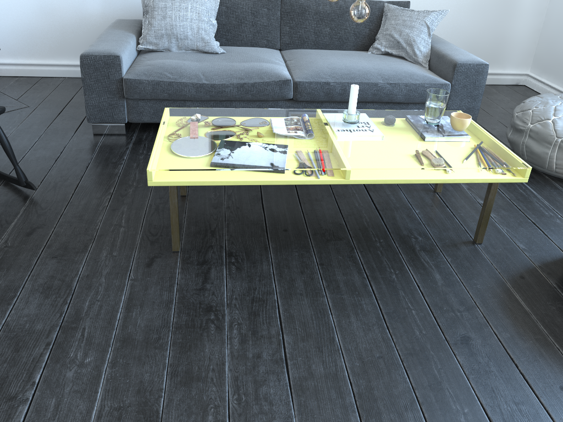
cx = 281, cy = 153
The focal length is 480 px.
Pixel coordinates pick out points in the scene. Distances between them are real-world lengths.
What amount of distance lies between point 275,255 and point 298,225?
234 millimetres

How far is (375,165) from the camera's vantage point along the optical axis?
11292mm

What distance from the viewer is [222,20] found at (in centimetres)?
331

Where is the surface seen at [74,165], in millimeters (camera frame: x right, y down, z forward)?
(-1058, 60, 2476)

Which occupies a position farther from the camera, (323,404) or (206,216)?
(206,216)

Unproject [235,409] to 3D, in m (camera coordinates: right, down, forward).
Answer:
(-0.12, 0.68, 1.29)

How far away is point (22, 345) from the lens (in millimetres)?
1437

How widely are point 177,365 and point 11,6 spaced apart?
318cm

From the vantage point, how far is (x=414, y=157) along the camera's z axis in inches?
441

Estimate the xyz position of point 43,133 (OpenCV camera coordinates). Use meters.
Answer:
(-1.39, -0.12, 2.82)

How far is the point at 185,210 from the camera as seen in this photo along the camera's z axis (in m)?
2.15

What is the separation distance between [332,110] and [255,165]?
2.68 metres

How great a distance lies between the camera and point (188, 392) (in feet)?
4.34

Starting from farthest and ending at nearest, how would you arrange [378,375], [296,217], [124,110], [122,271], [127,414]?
[124,110]
[296,217]
[122,271]
[378,375]
[127,414]

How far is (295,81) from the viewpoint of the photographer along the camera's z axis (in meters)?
2.80

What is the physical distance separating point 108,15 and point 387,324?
3063 millimetres

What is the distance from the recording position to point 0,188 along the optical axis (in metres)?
2.24

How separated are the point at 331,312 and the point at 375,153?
10063 mm

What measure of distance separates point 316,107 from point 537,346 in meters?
1.72

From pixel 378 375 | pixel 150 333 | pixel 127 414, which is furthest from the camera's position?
pixel 150 333

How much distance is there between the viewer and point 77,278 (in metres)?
1.71

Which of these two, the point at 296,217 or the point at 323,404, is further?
the point at 296,217

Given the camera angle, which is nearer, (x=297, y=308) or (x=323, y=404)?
(x=323, y=404)
